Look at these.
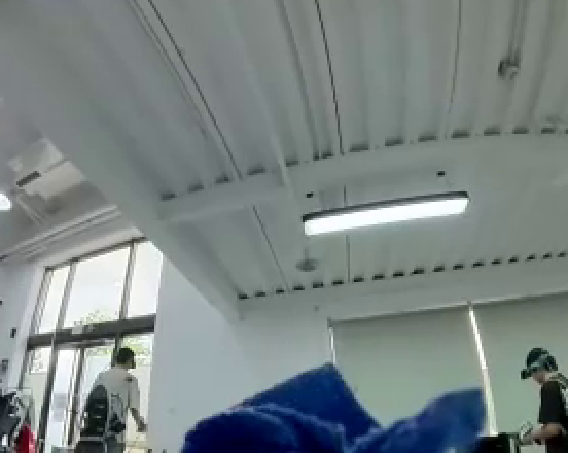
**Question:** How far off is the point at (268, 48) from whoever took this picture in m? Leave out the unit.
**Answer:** 1.68

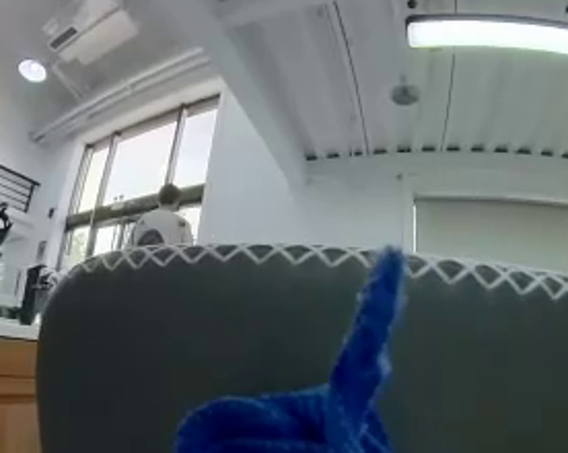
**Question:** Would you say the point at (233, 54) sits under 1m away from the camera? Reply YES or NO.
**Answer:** NO

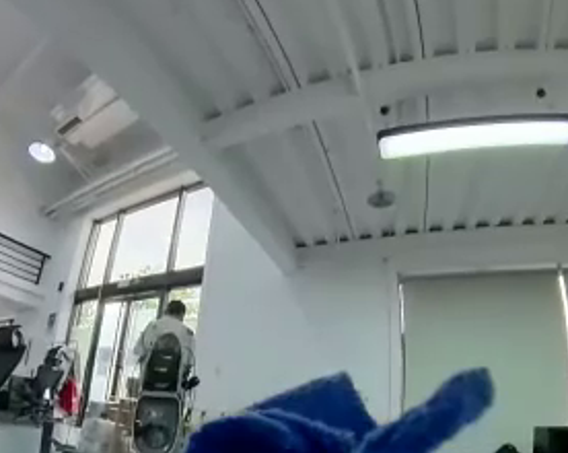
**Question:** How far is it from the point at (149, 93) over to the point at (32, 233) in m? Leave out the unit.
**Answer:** 6.38

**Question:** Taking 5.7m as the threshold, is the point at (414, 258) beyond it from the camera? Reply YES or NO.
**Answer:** NO

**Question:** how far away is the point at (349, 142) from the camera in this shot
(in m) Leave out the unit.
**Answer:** 2.35

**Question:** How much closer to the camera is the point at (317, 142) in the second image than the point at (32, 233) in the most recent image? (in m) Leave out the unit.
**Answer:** 2.52

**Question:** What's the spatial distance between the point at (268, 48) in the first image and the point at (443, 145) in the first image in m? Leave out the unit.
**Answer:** 1.27

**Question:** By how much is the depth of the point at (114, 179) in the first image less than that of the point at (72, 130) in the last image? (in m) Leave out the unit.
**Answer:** 2.68

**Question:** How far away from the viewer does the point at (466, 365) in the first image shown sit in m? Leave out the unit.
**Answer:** 3.15

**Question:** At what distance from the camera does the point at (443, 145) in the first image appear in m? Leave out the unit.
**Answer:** 2.16

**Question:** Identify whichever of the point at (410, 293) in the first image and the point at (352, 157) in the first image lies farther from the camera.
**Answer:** point at (410, 293) in the first image

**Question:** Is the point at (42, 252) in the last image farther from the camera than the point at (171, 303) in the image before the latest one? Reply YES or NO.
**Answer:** YES

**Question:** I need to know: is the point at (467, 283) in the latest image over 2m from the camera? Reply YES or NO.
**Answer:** YES

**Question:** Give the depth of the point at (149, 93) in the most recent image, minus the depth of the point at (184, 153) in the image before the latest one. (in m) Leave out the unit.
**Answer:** -3.08

